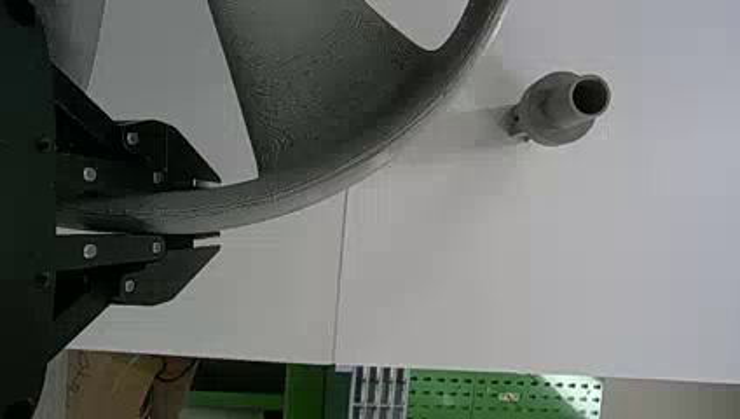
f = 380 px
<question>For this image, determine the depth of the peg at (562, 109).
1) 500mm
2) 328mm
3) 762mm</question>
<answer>2</answer>
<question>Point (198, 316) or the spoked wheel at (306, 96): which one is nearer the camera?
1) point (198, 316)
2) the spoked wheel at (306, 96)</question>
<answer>2</answer>
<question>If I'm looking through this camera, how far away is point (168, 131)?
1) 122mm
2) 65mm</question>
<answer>1</answer>
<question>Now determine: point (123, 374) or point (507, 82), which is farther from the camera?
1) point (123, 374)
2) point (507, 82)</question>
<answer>1</answer>
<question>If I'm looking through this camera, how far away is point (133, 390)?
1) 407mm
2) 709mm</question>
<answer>2</answer>
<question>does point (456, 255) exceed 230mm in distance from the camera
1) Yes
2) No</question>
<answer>1</answer>
